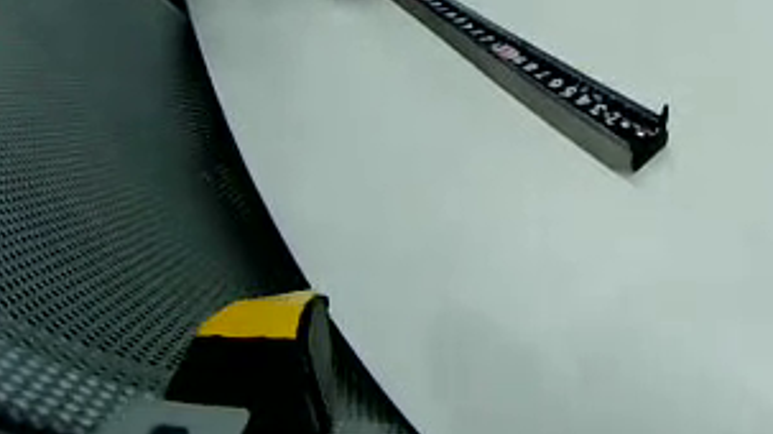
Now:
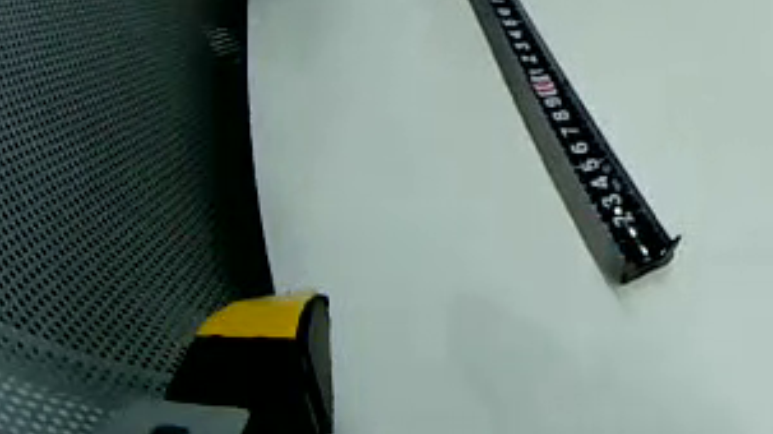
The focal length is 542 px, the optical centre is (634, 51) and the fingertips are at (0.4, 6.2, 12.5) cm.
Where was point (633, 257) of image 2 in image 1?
[634, 141]
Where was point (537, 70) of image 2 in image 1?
[496, 44]
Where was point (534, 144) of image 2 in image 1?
[512, 97]
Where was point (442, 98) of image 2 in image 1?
[417, 89]
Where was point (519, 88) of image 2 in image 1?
[482, 60]
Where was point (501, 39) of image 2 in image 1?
[454, 33]
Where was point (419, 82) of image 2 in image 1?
[391, 85]
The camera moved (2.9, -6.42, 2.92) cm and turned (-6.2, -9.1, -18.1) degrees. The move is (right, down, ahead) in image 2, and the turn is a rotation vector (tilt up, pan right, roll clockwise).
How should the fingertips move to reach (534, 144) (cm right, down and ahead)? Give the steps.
Match in image 1: (512, 97)
Lens distortion: small
With the camera's turn undone = (512, 97) rotated by (6.2, 9.1, 18.1) degrees = (600, 13)
Parallax in y = 13 − 144 = -131 px
Pixels from centre = 13 − 51 = -38 px
Depth = (focal length × move down − pixels from centre × move ahead) ÷ parallax = (542 × (-6.42) − (-38) × 2.92) ÷ (-131) = (-3479.64 − (-110.96)) ÷ (-131) = -3368.68 ÷ (-131) = 25.7 cm
Right of the camera = (x − centre x) × depth ÷ focal length = (534 − 634) × 25.7 ÷ 542 = -4.7 cm
Down from the camera = (y − centre y) × depth ÷ focal length = (144 − 51) × 25.7 ÷ 542 = 4.4 cm
Offset = (right, down, depth) − fingertips = (-4.7, 4.4, 25.7) − (0.4, 6.2, 12.5) = (-5.1, -1.8, 13.2) cm
Would closing now pinch that exact spot? no
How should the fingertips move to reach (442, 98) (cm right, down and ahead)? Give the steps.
Match in image 1: (417, 89)
Lens distortion: small
With the camera's turn undone = (417, 89) rotated by (6.2, 9.1, 18.1) degrees = (518, -22)
Parallax in y = -22 − 98 = -120 px
Pixels from centre = -22 − 51 = -73 px
Depth = (focal length × move down − pixels from centre × move ahead) ÷ parallax = (542 × (-6.42) − (-73) × 2.92) ÷ (-120) = (-3479.64 − (-213.16)) ÷ (-120) = -3266.48 ÷ (-120) = 27.2 cm
Right of the camera ≈ -10.1 cm
Down from the camera ≈ 2.5 cm
Offset = (right, down, depth) − fingertips = (-10.1, 2.5, 27.2) − (0.4, 6.2, 12.5) = (-10.5, -3.7, 14.7) cm
Would closing now pinch that exact spot? no
